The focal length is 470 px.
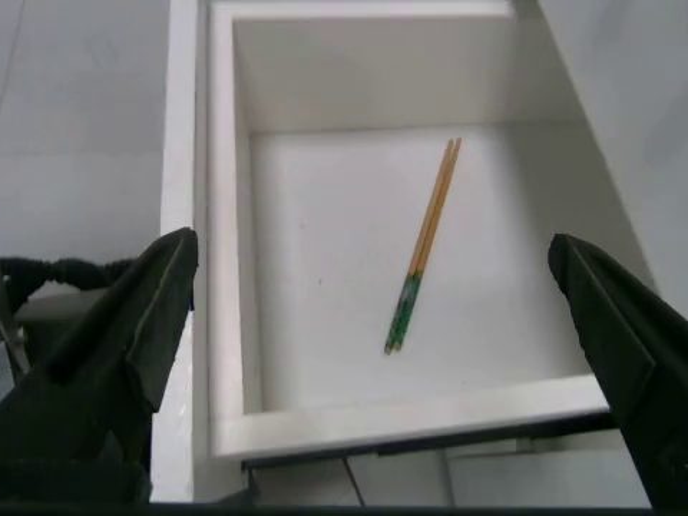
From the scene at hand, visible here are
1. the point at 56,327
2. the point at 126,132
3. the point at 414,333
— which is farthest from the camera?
the point at 126,132

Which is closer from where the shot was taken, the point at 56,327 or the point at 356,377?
the point at 356,377

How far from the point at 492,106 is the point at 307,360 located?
298 mm

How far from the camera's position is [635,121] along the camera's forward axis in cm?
24.1

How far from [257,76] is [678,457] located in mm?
390

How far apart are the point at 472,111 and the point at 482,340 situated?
22.2 cm

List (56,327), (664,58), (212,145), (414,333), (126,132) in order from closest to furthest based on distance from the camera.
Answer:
(664,58) < (212,145) < (414,333) < (56,327) < (126,132)

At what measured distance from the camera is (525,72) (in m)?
0.417

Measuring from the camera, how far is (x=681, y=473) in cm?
7.5

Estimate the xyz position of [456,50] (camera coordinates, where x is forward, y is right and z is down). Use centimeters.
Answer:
(39.1, 9.5, -17.5)

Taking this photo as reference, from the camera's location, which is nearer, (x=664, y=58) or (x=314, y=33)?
(x=664, y=58)

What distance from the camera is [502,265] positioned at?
42.6 centimetres

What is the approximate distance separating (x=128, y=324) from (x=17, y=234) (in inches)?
35.96

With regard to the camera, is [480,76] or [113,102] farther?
[113,102]

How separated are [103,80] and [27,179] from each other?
263 mm

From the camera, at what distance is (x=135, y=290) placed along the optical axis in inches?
3.64

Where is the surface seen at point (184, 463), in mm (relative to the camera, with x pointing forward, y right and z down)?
(201, -70, 90)

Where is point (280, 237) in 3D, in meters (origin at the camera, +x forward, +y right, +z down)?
(0.429, -0.059, -0.019)

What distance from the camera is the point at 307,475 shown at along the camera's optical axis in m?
0.490

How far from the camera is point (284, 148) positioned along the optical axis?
18.17 inches

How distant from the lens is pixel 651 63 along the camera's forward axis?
22.8 centimetres

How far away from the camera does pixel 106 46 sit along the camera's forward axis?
1.006 metres

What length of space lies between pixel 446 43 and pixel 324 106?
12.0 centimetres
